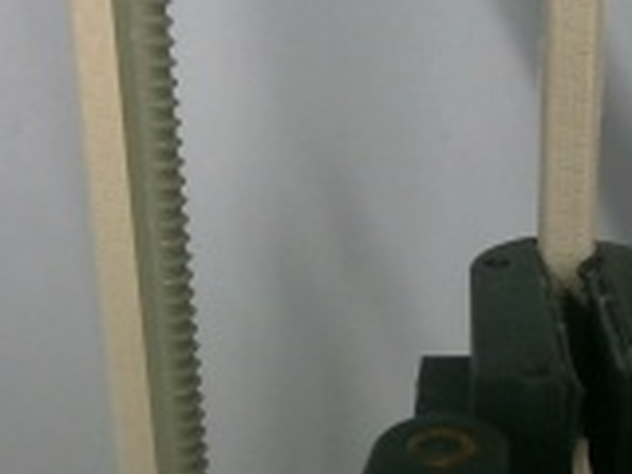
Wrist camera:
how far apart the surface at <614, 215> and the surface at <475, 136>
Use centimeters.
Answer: 2.9
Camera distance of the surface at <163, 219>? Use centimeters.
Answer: 9.8
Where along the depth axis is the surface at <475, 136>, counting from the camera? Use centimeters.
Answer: 15.2
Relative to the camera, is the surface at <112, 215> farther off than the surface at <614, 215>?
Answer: No.
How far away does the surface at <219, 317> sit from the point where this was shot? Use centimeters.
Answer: 15.8
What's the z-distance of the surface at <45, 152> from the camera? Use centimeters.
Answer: 16.0
